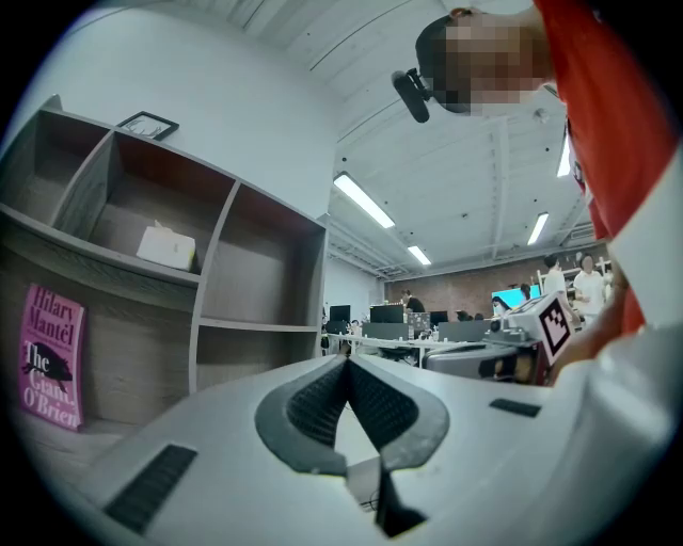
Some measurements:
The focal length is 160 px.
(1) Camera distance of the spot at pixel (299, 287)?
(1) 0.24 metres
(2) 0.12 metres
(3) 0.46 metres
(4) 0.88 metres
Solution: 3
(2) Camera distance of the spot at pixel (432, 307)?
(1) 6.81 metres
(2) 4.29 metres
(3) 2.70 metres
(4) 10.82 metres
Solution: 2
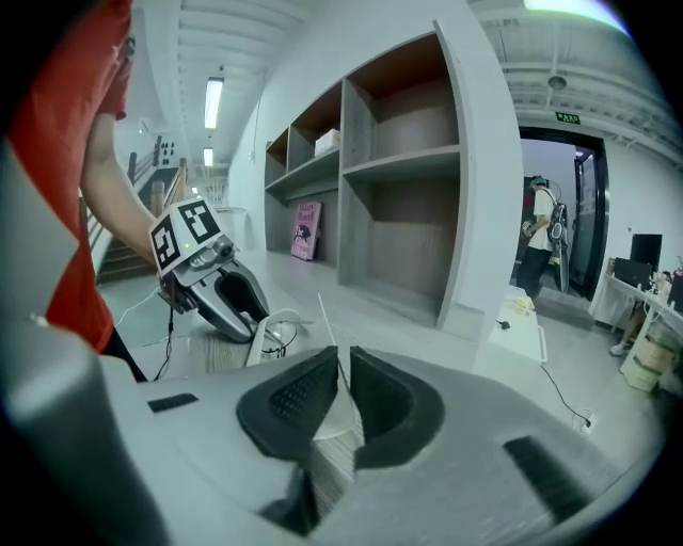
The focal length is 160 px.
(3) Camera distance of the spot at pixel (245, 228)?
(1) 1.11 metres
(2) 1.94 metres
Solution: 2
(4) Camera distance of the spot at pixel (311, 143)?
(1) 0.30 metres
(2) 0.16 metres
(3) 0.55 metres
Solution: 3
